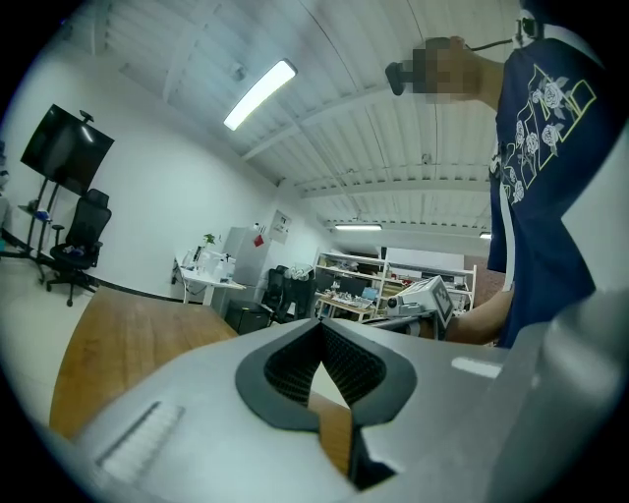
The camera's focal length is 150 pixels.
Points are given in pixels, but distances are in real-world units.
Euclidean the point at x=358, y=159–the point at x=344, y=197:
1.16 m
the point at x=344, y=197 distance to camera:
3.18 m
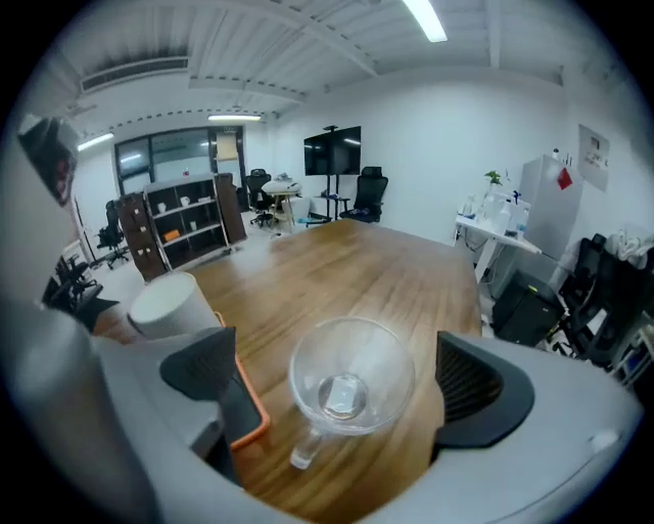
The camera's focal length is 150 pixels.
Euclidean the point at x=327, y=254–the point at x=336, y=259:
0.04 m
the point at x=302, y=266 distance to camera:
0.38 m
